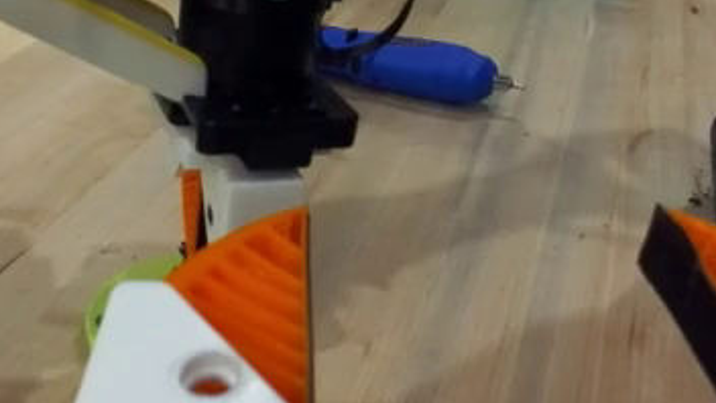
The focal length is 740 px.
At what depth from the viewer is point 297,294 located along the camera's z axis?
0.135 meters

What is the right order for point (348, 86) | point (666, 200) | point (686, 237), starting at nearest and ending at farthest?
point (686, 237), point (666, 200), point (348, 86)

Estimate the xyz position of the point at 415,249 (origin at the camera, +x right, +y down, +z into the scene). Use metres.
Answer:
(0.034, 0.028, 0.442)

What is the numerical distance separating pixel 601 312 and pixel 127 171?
30.7 cm

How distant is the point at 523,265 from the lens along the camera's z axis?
1.427ft

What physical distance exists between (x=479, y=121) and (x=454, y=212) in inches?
4.79

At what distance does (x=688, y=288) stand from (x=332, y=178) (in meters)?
0.353

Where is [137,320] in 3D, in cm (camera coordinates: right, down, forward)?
(-3.5, 1.9, 11.7)

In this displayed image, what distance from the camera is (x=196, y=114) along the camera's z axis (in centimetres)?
26.4

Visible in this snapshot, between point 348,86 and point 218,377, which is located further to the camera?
point 348,86

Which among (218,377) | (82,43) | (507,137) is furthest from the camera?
(507,137)

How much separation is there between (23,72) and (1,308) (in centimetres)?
28.9

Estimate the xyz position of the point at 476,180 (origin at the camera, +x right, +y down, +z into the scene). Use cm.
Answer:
(7.9, -1.4, 50.5)

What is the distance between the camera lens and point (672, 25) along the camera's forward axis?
740mm

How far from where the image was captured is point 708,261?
15.3cm

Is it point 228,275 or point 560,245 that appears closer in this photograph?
point 228,275

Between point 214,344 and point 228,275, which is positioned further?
point 228,275

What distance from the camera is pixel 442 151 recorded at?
0.532m

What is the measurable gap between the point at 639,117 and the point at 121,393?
0.553 meters

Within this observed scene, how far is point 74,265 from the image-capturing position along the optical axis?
1.353 ft

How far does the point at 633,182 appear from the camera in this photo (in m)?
0.512

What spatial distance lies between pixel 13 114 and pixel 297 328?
498 millimetres

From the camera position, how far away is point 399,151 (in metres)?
0.529
